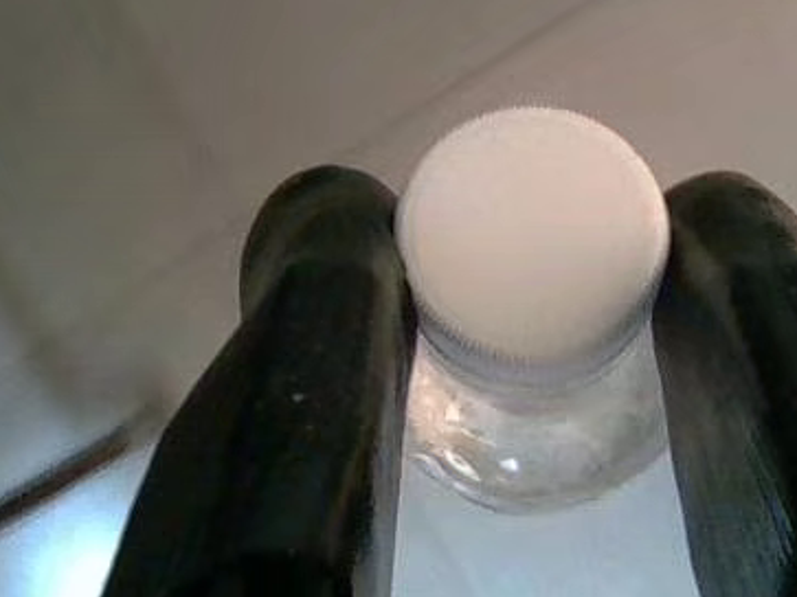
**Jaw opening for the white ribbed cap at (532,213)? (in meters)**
0.026 meters

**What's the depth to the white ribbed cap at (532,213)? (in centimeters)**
8.9 centimeters

